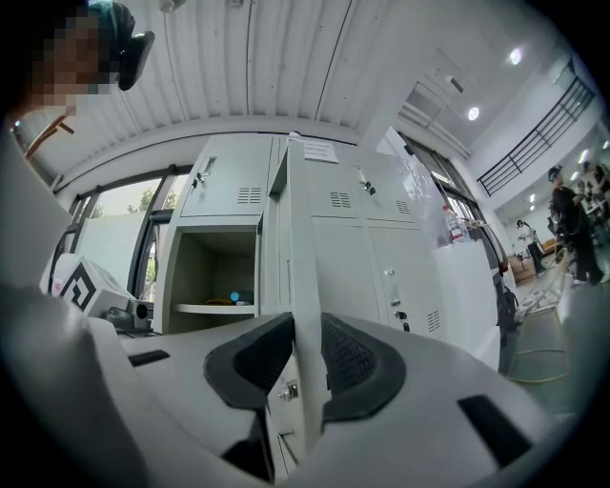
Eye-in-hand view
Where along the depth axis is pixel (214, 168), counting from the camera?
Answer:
42.6 cm
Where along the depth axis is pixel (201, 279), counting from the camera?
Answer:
49.5 cm
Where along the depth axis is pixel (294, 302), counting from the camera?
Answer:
10.4 cm
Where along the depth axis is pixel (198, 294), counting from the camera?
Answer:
45.8 cm
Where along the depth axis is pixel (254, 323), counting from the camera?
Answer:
8.6 cm
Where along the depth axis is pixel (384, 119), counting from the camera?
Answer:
109.1 cm
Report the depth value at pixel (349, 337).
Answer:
7.2 cm
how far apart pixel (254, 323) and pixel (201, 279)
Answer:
57.5 cm
